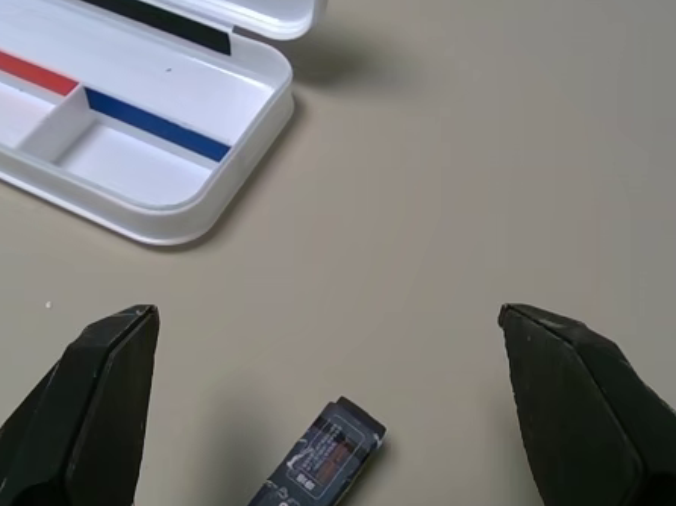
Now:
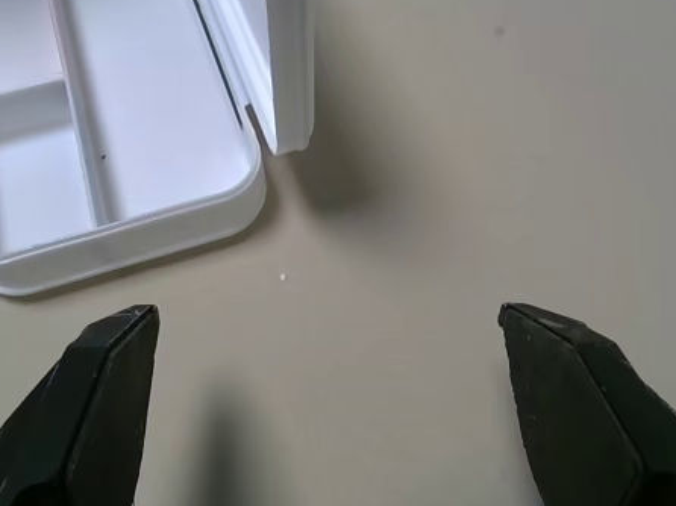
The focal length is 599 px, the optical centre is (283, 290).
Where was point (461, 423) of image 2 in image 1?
[236, 406]
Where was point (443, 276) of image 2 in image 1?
[207, 281]
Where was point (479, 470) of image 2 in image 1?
[256, 443]
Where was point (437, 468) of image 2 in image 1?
[219, 451]
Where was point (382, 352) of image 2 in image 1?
[159, 359]
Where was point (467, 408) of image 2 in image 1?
[240, 392]
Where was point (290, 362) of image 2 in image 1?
hidden
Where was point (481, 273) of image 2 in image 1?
[240, 272]
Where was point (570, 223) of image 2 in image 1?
[311, 215]
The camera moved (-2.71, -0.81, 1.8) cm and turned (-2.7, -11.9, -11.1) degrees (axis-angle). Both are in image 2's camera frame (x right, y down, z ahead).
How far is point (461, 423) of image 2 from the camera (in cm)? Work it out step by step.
Match in image 1: (236, 406)
Lens distortion: small
Without the rotation = (236, 406) rotated by (2.7, 11.9, 11.1) degrees = (341, 378)
Disparity in x = 341 − 461 = -120 px
Pixels from centre = 341 − 283 = 58 px
Depth = (focal length × move right − pixels from centre × move ahead) / disparity = (599 × (-2.71) − 58 × 1.8) / (-120) = (-1623.29 − 104.4) / (-120) = -1727.69 / (-120) = 14.4 cm
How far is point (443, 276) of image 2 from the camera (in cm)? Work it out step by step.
Match in image 1: (207, 281)
Lens distortion: small
Without the rotation = (207, 281) rotated by (2.7, 11.9, 11.1) degrees = (337, 250)
Disparity in x = 337 − 443 = -106 px
Pixels from centre = 337 − 283 = 54 px
Depth = (focal length × move right − pixels from centre × move ahead) / disparity = (599 × (-2.71) − 54 × 1.8) / (-106) = (-1623.29 − 97.2) / (-106) = -1720.49 / (-106) = 16.2 cm
